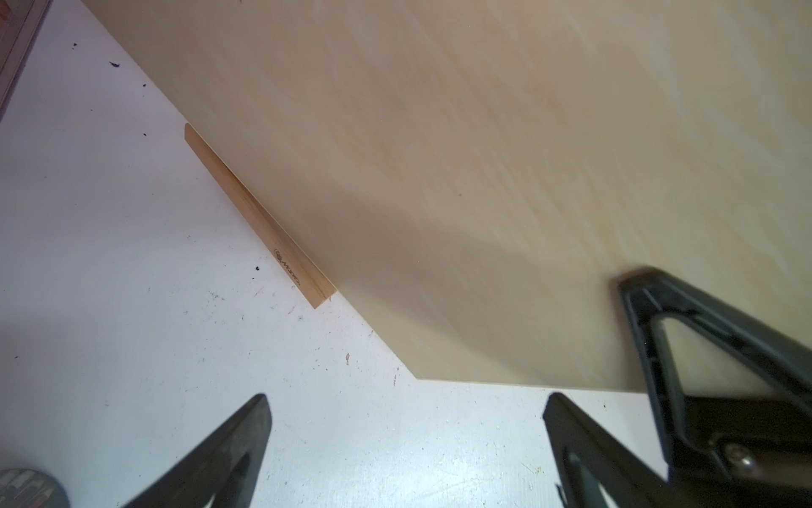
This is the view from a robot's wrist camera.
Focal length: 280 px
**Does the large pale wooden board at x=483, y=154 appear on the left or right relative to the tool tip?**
right

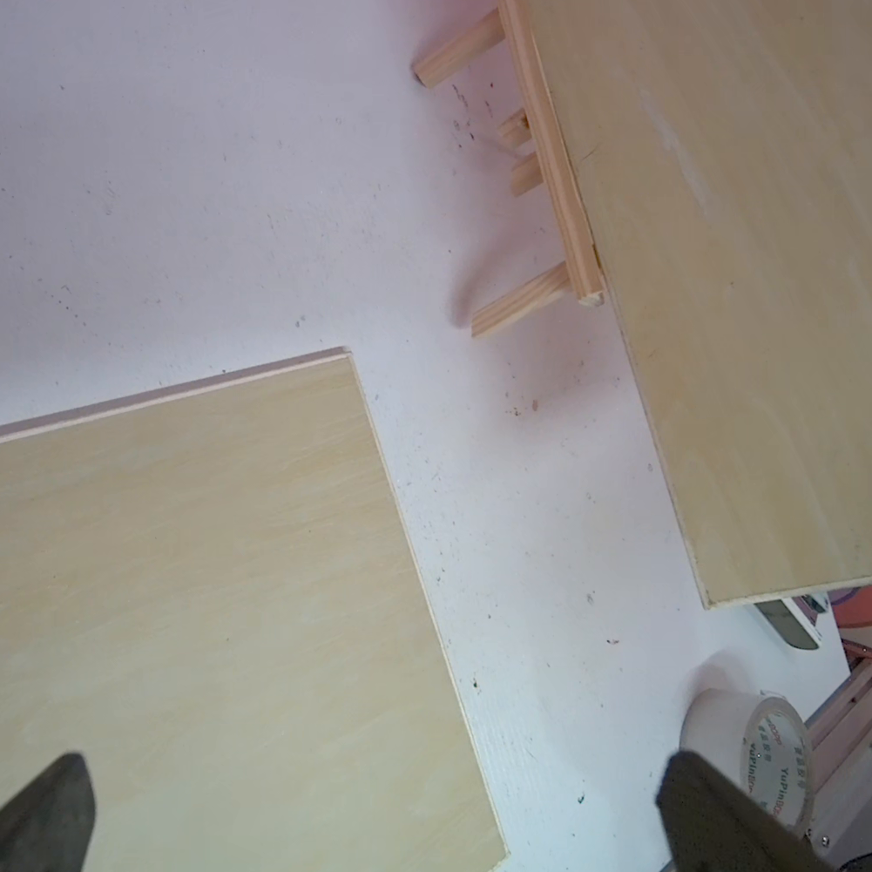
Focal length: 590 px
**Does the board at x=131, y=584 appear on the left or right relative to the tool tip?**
left

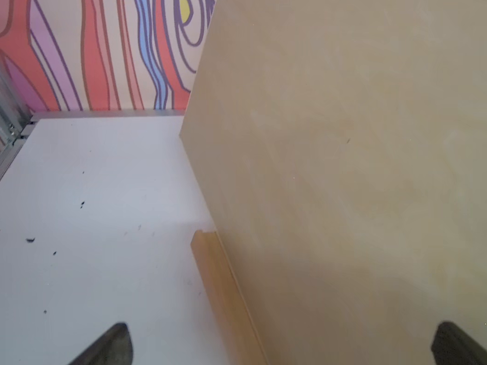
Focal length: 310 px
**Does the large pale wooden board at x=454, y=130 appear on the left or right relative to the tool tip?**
right

